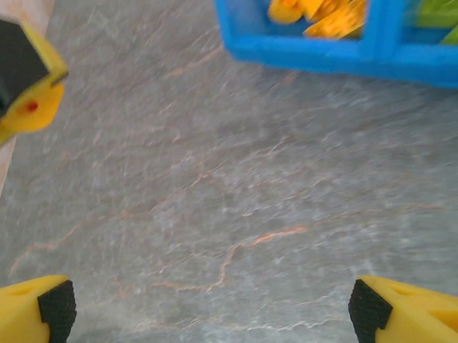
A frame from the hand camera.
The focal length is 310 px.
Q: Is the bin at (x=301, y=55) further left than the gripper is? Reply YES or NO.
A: NO
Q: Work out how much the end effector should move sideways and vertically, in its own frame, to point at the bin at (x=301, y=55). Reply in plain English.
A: The in-plane displacement from the gripper axis to the bin at (x=301, y=55) amounts to 3.4 inches right and 1.9 inches up.
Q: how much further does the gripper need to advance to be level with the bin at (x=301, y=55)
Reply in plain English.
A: Ignoring sideways offset, the bin at (x=301, y=55) is ahead of the fingertips along the gripper's pointing direction by 9.5 inches.
